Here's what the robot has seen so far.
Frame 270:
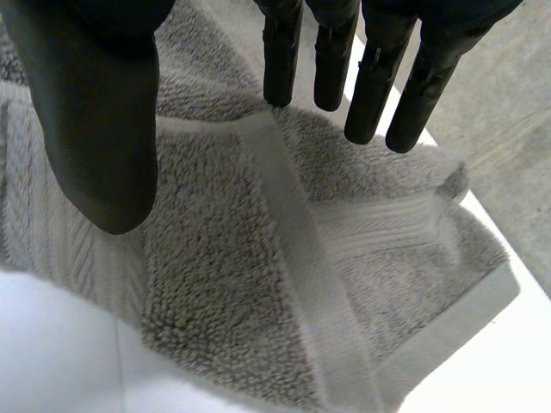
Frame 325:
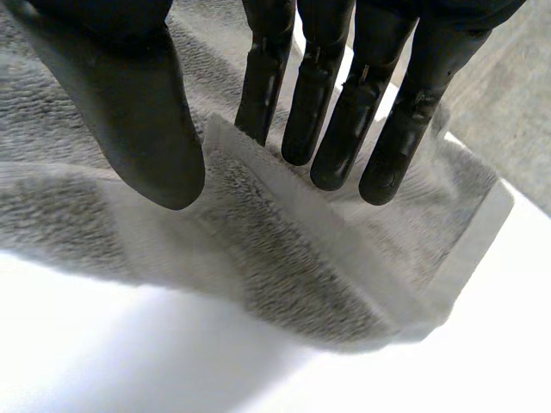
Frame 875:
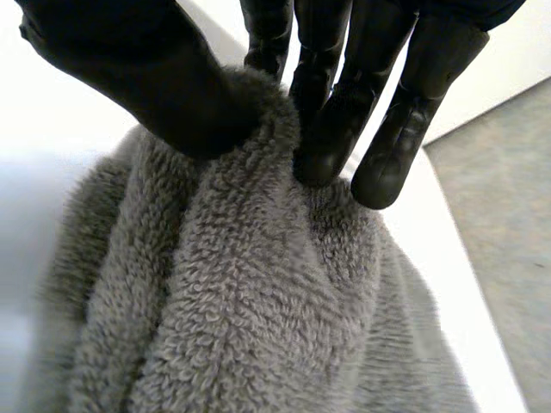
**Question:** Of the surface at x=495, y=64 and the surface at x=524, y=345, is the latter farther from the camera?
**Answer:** No

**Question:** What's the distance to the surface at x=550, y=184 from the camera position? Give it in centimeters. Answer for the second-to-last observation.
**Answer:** 49.3

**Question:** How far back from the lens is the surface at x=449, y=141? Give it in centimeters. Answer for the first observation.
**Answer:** 57.1

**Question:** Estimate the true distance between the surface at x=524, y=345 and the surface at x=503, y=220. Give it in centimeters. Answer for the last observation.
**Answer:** 22.2

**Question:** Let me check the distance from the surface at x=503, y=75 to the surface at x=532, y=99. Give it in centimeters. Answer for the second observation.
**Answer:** 5.7

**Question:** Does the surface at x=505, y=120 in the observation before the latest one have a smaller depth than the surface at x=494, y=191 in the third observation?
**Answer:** Yes

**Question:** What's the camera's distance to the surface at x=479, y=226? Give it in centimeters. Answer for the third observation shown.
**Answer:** 66.4

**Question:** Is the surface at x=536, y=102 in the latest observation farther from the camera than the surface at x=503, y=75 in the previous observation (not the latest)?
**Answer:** Yes

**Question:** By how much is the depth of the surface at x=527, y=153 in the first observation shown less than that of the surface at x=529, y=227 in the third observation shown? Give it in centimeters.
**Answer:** 11.4

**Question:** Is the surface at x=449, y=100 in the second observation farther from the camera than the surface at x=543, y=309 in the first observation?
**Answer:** Yes

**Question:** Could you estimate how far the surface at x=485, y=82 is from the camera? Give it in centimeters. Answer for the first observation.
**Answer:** 53.7

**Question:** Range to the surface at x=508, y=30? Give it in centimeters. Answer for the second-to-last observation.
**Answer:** 51.0

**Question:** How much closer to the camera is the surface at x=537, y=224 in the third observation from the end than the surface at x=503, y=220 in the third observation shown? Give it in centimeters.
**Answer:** 16.8

